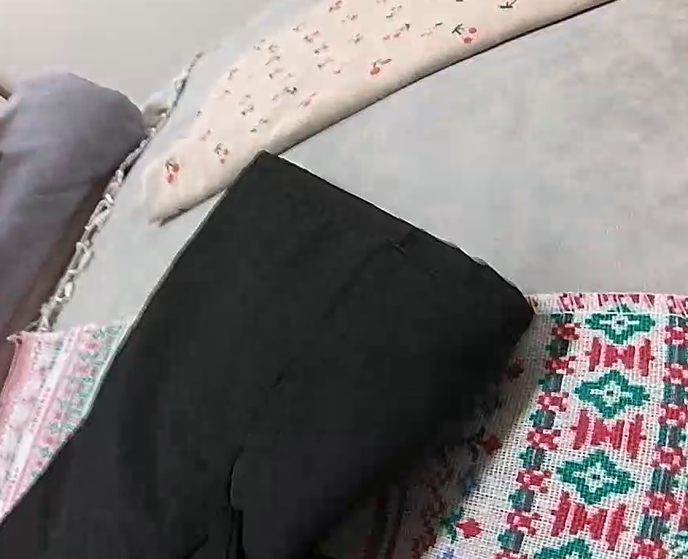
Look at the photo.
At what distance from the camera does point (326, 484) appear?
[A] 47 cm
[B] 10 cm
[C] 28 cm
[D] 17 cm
B
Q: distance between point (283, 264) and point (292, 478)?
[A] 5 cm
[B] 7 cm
B
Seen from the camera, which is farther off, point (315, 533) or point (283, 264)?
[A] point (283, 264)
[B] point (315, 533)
A
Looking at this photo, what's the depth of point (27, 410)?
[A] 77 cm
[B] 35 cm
B
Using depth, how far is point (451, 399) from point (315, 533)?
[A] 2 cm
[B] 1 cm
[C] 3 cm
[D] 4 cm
D
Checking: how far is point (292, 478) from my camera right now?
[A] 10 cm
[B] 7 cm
A
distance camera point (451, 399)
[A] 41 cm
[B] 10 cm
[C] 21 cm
B
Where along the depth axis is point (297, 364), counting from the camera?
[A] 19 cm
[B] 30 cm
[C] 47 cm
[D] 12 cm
D
